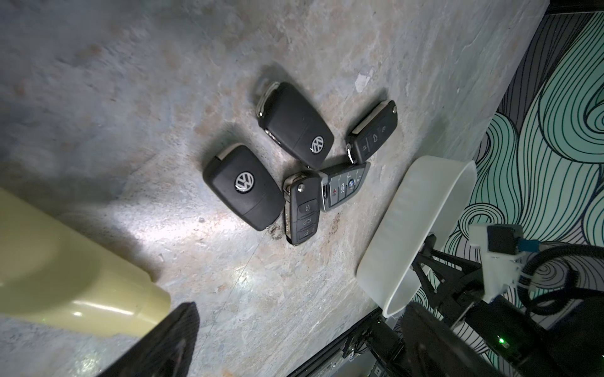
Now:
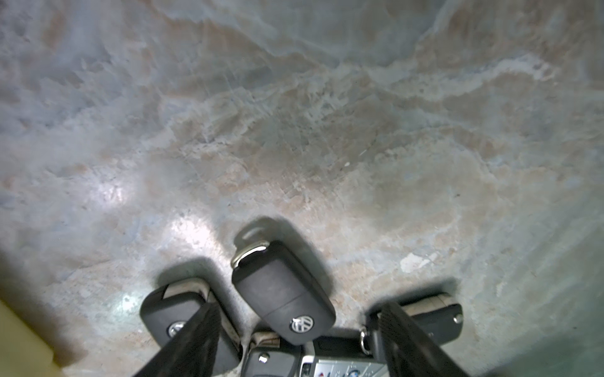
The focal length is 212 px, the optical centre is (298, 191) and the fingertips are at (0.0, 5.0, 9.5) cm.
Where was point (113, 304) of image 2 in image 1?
[172, 202]
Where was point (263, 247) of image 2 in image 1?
[277, 85]
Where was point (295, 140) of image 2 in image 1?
out of view
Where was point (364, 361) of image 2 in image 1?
[354, 169]
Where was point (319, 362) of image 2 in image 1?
[331, 180]
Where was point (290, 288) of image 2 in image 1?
[303, 116]
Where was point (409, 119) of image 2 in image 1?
out of view
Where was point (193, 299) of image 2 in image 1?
[244, 150]
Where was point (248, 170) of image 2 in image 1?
[242, 18]
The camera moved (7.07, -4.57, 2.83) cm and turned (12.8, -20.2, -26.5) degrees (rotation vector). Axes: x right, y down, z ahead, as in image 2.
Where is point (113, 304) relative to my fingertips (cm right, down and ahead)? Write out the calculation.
In image 1: (172, 202)
Lens distortion: small
Corrected for the turn = (172, 202) rotated by (-12.8, 20.2, 26.5) degrees = (253, 209)
Disparity in x = 253 - 113 = 140 px
Pixels from centre = 253 - 298 = -45 px
Depth = (focal length * move right - pixels from centre * move ahead) / disparity = (212 * 7.07 - (-45) * 2.83) / 140 = (1498.84 - (-127.35)) / 140 = 1626.19 / 140 = 11.6 cm
Right of the camera ≈ -10.1 cm
Down from the camera ≈ 5.8 cm
From the fingertips = (right, down, depth) - fingertips = (-10.1, 5.8, 11.6) - (0.0, 5.0, 9.5) = (-10.1, 0.8, 2.1) cm
If I closed now, would that point be between the fingertips? no
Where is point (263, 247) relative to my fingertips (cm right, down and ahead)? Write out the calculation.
In image 1: (277, 85)
Lens distortion: small
Corrected for the turn = (277, 85) rotated by (-12.8, 20.2, 26.5) degrees = (388, 152)
Disparity in x = 388 - 263 = 125 px
Pixels from centre = 388 - 298 = 90 px
Depth = (focal length * move right - pixels from centre * move ahead) / disparity = (212 * 7.07 - 90 * 2.83) / 125 = (1498.84 - 254.7) / 125 = 1244.14 / 125 = 10.0 cm
Right of the camera = (x - centre x) * depth / focal length = (263 - 298) * 10.0 / 212 = -1.7 cm
Down from the camera = (y - centre y) * depth / focal length = (247 - 191) * 10.0 / 212 = 2.6 cm
From the fingertips = (right, down, depth) - fingertips = (-1.7, 2.6, 10.0) - (0.0, 5.0, 9.5) = (-1.7, -2.4, 0.5) cm
If I closed now, would that point be between the fingertips? no
